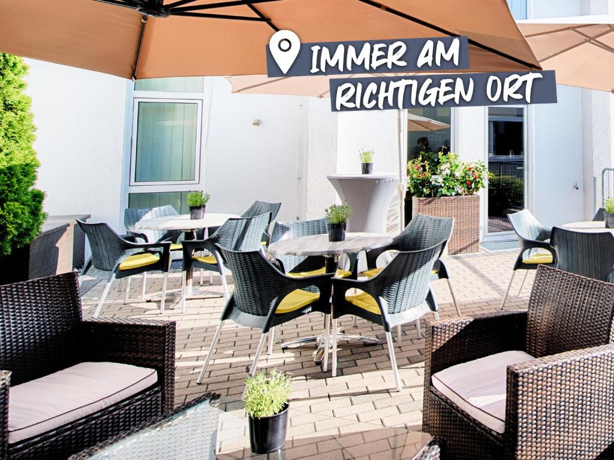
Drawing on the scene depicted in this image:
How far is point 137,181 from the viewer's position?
23.2 ft

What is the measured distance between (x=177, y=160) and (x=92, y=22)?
4.41 m

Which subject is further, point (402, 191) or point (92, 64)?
point (402, 191)

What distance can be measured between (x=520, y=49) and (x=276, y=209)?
348 cm

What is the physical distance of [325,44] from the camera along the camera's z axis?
2580mm

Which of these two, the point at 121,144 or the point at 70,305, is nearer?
the point at 70,305

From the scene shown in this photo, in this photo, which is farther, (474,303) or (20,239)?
(474,303)

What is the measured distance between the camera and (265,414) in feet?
5.64

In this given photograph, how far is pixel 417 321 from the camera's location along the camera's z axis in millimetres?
3721

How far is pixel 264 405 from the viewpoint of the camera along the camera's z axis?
1.74 metres

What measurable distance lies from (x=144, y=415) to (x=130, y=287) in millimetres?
4032

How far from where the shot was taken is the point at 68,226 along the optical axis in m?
5.45

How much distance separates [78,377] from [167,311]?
268 cm

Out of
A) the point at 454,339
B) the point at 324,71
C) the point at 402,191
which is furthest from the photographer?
the point at 402,191

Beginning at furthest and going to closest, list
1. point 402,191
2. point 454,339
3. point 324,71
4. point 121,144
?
1. point 121,144
2. point 402,191
3. point 324,71
4. point 454,339

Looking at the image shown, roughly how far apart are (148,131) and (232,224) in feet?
11.9

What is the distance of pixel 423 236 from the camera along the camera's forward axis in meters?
3.97

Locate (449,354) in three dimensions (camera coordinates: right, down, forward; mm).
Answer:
(653, 574, 2094)

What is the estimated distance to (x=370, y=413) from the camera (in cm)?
260

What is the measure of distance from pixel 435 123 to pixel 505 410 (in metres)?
7.34

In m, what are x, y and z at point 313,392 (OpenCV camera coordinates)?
(0.04, 1.02, 2.88)

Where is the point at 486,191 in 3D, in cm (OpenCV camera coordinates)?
(339, -72, 861)

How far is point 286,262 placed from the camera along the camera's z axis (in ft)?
12.4
